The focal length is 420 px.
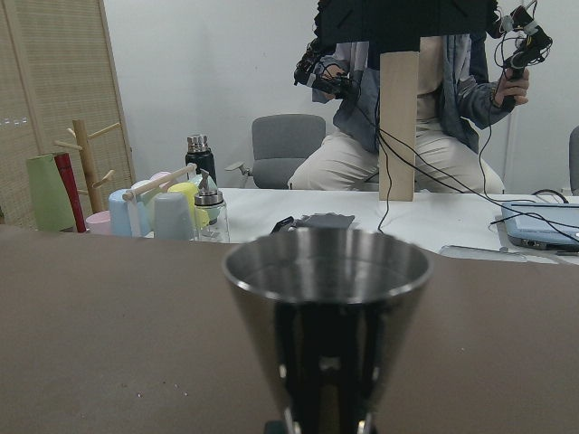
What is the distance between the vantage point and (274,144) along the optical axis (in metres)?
2.446

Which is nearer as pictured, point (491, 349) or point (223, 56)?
point (491, 349)

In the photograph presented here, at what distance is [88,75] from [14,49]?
1.002 ft

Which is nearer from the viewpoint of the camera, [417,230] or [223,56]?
[417,230]

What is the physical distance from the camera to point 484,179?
129.8cm

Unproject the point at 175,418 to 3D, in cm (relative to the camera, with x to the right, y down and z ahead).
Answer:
(-9.3, 16.1, 34.1)

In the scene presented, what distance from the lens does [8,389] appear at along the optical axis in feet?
1.256

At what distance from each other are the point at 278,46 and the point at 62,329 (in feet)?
7.380

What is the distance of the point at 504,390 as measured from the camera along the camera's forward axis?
0.347m

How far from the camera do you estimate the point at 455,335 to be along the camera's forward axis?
42.0 centimetres

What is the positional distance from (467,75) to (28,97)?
1622 mm

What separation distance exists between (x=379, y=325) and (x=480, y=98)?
1.406m

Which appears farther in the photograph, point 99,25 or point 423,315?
point 99,25

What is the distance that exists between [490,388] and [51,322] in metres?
0.468

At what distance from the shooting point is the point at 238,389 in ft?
1.208

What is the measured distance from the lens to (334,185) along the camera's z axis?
1.432 metres

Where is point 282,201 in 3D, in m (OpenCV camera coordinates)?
(-0.022, -0.054, 1.249)

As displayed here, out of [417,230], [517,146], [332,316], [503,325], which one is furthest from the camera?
[517,146]

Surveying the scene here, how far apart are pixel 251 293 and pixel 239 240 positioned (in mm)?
771

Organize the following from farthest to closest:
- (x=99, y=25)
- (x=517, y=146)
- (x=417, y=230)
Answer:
(x=517, y=146), (x=99, y=25), (x=417, y=230)

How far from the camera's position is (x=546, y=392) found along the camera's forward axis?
34.2cm

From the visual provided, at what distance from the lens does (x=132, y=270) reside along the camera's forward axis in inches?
24.00

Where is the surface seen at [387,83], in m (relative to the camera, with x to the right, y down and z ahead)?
(0.255, -0.356, 1.101)
